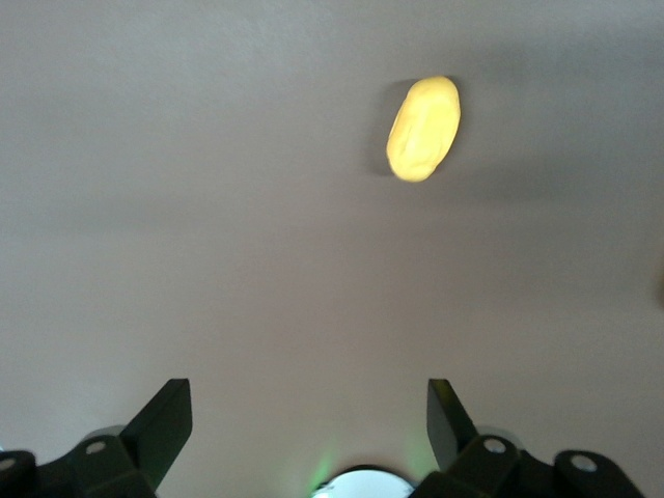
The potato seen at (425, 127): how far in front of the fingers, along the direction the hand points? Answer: approximately 18.2 centimetres
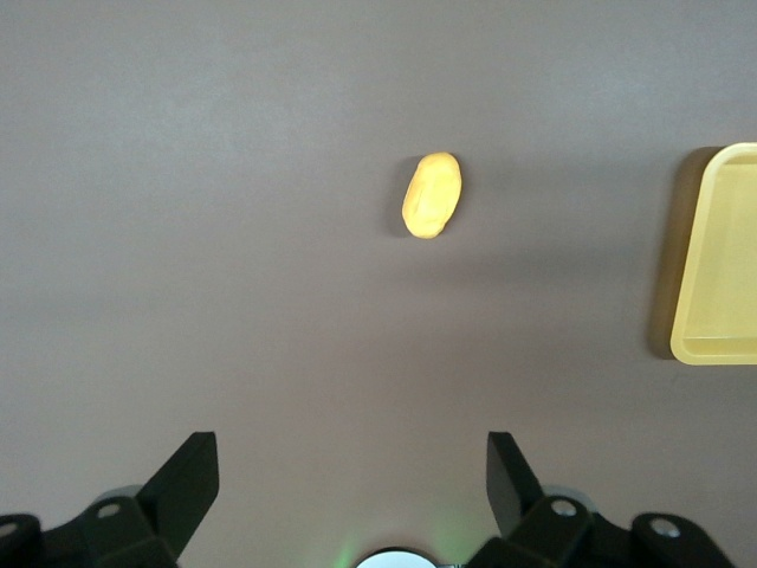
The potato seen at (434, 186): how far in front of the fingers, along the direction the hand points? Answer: approximately 32.3 centimetres
